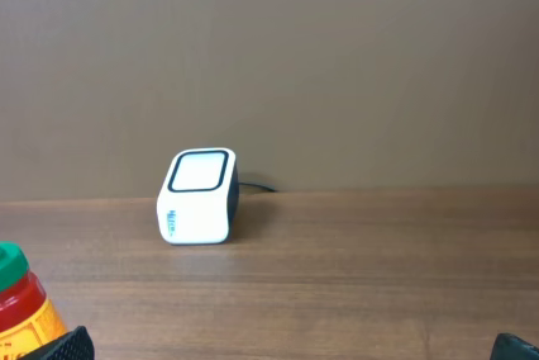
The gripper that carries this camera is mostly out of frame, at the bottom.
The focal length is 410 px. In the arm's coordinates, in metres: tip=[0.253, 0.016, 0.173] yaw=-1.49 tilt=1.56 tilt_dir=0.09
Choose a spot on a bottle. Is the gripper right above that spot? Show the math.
Bottle: pixel (0, 312)
Where the gripper would land: below the image
Error right in the image ≈ -0.155 m
Error up in the image ≈ 0.092 m
Image right, in the arm's axes = (cos(yaw), sin(yaw)) = (cos(-1.49), sin(-1.49)) = (0.081, -0.997)
Image up, in the arm's axes = (-sin(yaw), cos(yaw)) = (0.997, 0.081)
Move = error right * image right + error up * image up = -0.155 * (0.081, -0.997) + 0.092 * (0.997, 0.081) = (0.079, 0.162) m
Target = tip + move = (0.253, 0.016) + (0.079, 0.162) = (0.332, 0.178) m
Length of the move = sqrt(0.079^2 + 0.162^2) = 0.180 m
Lined up (within 0.02 m)? 0.180 >= 0.02, so no
